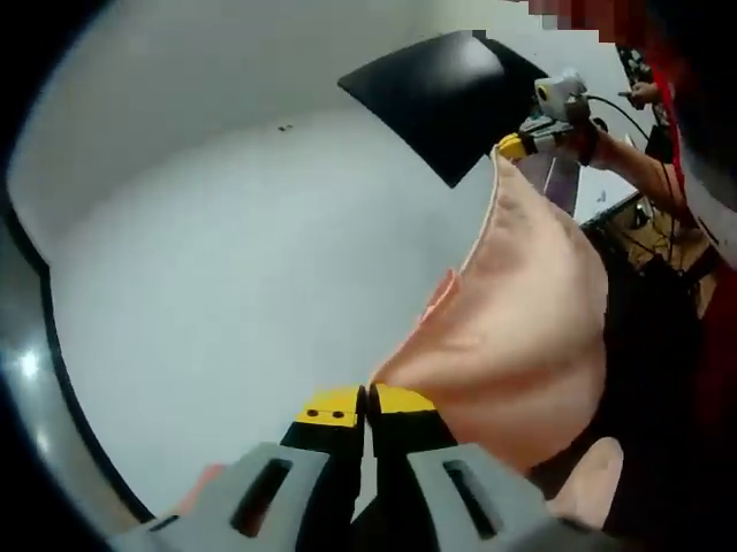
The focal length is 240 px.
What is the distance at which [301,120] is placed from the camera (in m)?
1.263

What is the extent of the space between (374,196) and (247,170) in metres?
0.631

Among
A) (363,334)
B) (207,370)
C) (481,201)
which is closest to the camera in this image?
(207,370)

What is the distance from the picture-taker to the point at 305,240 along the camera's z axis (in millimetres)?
878

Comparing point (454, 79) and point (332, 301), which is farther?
point (332, 301)

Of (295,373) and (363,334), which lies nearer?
(295,373)

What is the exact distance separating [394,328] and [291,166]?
34.88 inches

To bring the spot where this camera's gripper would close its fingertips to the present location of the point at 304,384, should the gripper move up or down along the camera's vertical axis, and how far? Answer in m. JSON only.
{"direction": "down", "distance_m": 0.263}

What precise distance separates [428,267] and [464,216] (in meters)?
0.498

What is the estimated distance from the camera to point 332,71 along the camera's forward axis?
105.9 cm

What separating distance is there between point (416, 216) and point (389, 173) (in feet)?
1.044

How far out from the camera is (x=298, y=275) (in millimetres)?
805

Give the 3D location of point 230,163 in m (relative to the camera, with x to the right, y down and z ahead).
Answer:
(-0.694, -0.552, 0.950)

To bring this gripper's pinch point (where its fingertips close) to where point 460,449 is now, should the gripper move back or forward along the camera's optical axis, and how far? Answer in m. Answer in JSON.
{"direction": "back", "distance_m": 0.067}

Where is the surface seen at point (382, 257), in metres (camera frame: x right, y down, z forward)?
(0.039, -0.078, 0.954)

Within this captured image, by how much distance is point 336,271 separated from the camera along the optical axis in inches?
33.74

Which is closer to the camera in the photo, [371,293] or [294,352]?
[294,352]

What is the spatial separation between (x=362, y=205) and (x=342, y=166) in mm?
287

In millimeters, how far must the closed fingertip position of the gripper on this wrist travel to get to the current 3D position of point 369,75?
590

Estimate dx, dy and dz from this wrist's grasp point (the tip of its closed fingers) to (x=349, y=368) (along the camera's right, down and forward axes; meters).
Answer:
(-0.069, 0.231, 0.585)

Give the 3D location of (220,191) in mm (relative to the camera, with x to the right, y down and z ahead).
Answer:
(-661, -371, 860)

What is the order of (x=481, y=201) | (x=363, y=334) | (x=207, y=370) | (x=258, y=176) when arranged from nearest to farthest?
1. (x=207, y=370)
2. (x=363, y=334)
3. (x=258, y=176)
4. (x=481, y=201)

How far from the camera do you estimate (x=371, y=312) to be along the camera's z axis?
826 mm

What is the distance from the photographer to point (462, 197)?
54.38 inches

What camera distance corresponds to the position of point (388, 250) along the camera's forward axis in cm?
97.9

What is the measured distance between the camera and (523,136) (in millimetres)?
246

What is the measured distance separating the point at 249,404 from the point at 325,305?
15.82 inches
